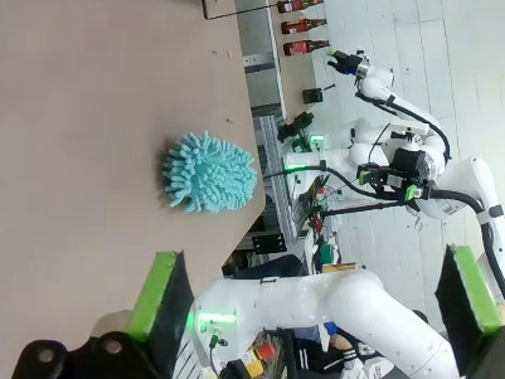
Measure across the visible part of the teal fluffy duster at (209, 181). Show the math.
Physical size ≈ 10.4 cm
Edge pixels: (209, 136), (209, 210)
Size in pixels = 210 - 136 = 74 px
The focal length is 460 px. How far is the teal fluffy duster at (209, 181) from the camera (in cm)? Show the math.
Distance = focal length · physical size / size in pixels = 460 · 10.4 / 74 = 64.6 cm
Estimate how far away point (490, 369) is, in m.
0.08
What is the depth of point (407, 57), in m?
3.00
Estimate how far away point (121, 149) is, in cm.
49.2
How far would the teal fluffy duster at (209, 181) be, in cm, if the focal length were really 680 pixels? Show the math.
Distance = focal length · physical size / size in pixels = 680 · 10.4 / 74 = 95.6 cm
